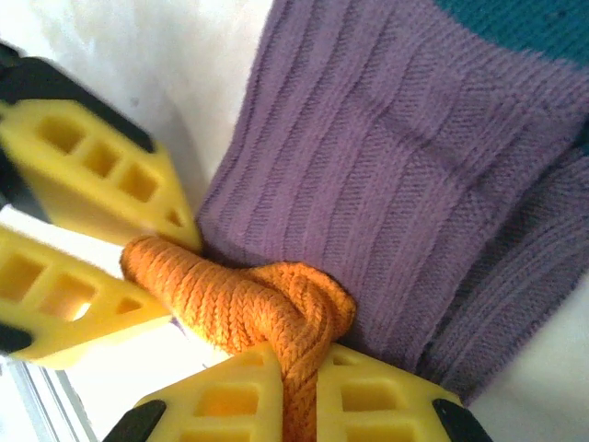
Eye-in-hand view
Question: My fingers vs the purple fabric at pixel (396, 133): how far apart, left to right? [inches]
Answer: 0.9 in right

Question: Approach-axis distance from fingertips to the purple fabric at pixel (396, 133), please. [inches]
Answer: 0.4 in

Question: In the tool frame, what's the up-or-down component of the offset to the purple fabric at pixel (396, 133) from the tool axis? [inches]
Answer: 2.2 in up

